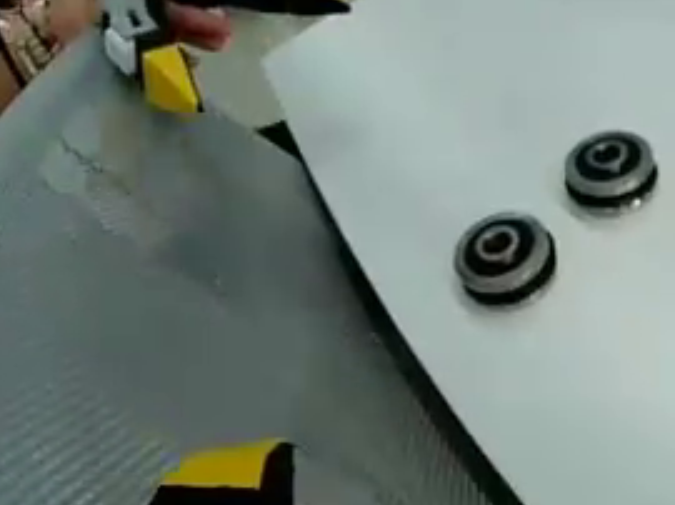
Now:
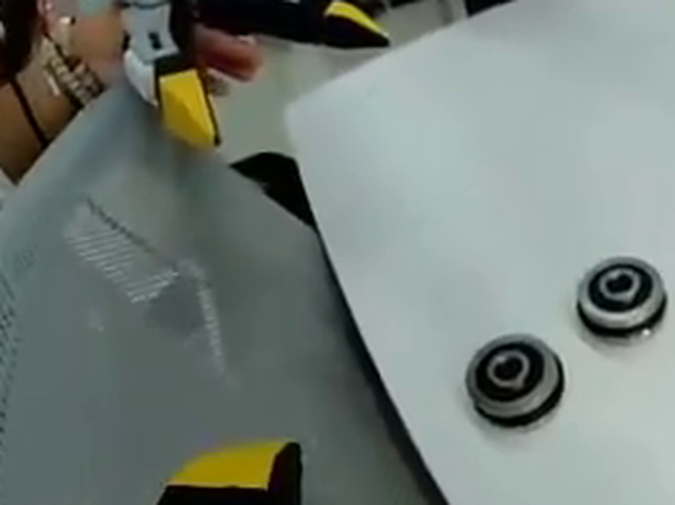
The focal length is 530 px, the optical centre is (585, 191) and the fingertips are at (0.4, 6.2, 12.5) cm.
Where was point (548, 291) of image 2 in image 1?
[534, 174]
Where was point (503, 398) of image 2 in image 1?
[492, 273]
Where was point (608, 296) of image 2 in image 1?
[596, 166]
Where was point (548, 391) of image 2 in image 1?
[539, 264]
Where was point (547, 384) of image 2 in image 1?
[537, 256]
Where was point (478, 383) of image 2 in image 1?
[466, 261]
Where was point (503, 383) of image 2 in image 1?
[492, 257]
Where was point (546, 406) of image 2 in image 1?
[537, 279]
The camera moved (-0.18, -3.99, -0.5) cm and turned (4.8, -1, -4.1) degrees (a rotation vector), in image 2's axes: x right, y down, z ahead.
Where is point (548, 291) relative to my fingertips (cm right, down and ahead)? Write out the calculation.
Match in image 1: (534, 174)
Lens distortion: small
Without the rotation = (534, 174) rotated by (-4.8, 1, 4.1) degrees = (543, 215)
Parallax in y = 215 - 291 = -76 px
Pixels from centre = 215 - 191 = 24 px
Depth = (focal length * move down - pixels from centre * move ahead) / parallax = (530 * (-3.99) - 24 * (-0.5)) / (-76) = (-2114.7 - (-12)) / (-76) = -2102.7 / (-76) = 27.7 cm
Right of the camera = (x - centre x) * depth / focal length = (548 - 585) * 27.7 / 530 = -1.9 cm
Down from the camera = (y - centre y) * depth / focal length = (291 - 191) * 27.7 / 530 = 5.2 cm
From the fingertips = (right, down, depth) - fingertips = (-1.9, 5.2, 27.7) - (0.4, 6.2, 12.5) = (-2.3, -1.0, 15.2) cm
Would the fingertips close on that exact spot? no
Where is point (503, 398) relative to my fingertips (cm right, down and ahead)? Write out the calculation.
Match in image 1: (492, 273)
Lens distortion: too large to triangulate
Depth ~ 21.5 cm
Right of the camera ~ -3.5 cm
Down from the camera ~ 8.9 cm
From the fingertips = (right, down, depth) - fingertips = (-3.5, 8.9, 21.5) - (0.4, 6.2, 12.5) = (-3.9, 2.7, 9.0) cm
Would the fingertips close on that exact spot? no
